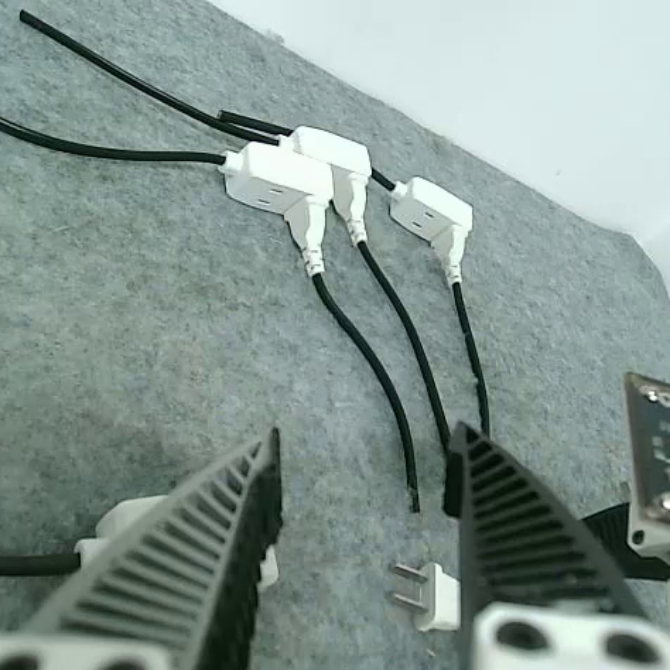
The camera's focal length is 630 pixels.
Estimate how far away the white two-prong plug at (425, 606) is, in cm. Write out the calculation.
True size ≈ 2.5 cm
Edges: (424, 567), (426, 631)
Apparent size = sqrt((426 - 424)^2 + (631 - 567)^2) = 64 px
Depth = focal length * true size / apparent size = 630 * 2.5 / 64 = 24.6 cm
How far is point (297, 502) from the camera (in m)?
0.24
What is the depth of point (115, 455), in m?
0.21
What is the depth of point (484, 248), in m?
0.49
